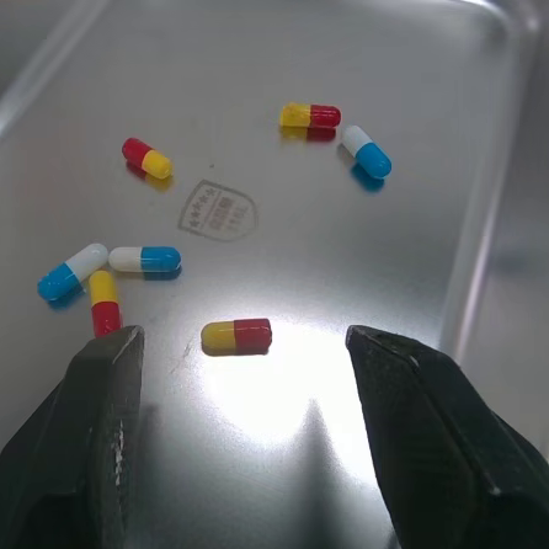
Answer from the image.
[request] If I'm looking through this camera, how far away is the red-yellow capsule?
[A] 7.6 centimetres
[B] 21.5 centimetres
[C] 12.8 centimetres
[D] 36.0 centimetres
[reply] C
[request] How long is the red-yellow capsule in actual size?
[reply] 1.8 centimetres
